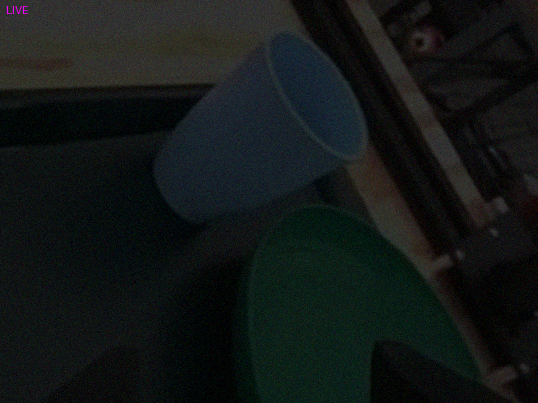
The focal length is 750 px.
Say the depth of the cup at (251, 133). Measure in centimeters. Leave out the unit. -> 37.1
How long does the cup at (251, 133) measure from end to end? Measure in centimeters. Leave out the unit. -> 11.9
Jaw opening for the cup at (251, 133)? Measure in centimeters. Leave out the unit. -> 6.8
